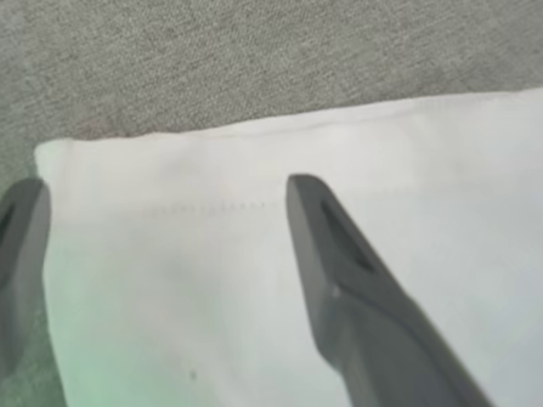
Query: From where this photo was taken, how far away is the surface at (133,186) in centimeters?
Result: That's 14.4 cm.
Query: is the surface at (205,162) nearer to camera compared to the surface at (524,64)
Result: yes
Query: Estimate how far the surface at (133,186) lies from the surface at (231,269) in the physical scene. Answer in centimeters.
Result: That's roughly 3.0 cm.
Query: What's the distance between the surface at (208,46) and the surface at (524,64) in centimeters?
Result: roughly 8.8 cm
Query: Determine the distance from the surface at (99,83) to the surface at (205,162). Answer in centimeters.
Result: Somewhere around 3.6 cm.
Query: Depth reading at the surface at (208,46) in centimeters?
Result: 15.9 cm or so.
